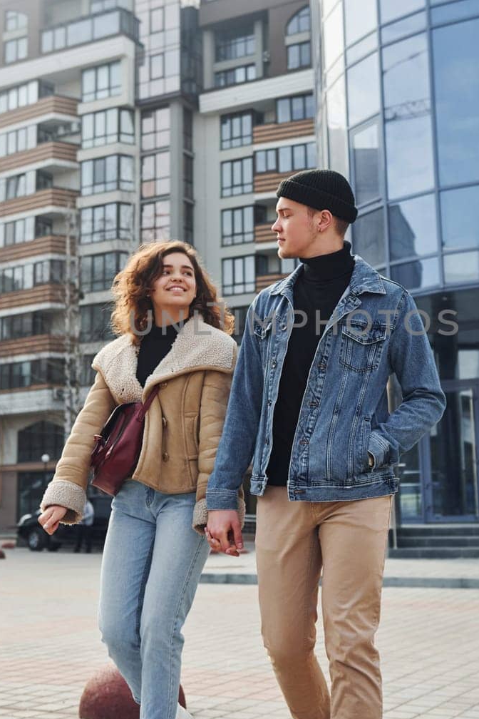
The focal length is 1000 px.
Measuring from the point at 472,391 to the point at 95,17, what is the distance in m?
36.3

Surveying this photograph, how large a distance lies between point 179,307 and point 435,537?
14927mm

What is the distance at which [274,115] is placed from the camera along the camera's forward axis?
155 ft

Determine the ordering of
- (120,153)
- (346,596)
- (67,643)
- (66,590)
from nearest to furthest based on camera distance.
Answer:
(346,596), (67,643), (66,590), (120,153)

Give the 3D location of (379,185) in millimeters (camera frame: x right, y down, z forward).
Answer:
(2785, -3454, 19696)

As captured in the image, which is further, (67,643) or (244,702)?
(67,643)

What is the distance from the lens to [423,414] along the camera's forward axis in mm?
3461

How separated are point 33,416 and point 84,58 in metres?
17.8

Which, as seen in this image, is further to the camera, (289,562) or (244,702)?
(244,702)

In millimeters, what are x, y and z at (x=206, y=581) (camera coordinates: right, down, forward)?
(-484, 3279, 15011)

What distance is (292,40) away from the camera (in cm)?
4615

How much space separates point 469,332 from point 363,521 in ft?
59.3

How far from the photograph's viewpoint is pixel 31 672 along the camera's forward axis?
7.12 meters

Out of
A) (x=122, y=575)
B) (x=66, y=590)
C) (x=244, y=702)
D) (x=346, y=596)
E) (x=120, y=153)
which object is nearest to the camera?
(x=346, y=596)

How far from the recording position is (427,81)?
62.5 ft

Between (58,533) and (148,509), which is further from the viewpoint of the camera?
(58,533)

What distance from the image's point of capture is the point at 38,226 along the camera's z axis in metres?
49.3

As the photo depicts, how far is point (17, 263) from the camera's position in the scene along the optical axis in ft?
161

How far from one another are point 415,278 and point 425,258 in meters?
0.42

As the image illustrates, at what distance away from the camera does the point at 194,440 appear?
392 centimetres

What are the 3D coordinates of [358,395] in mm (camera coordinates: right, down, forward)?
(409, 123, 3421)

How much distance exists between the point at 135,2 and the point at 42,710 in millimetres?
48322

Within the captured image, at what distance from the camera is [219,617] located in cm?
1056
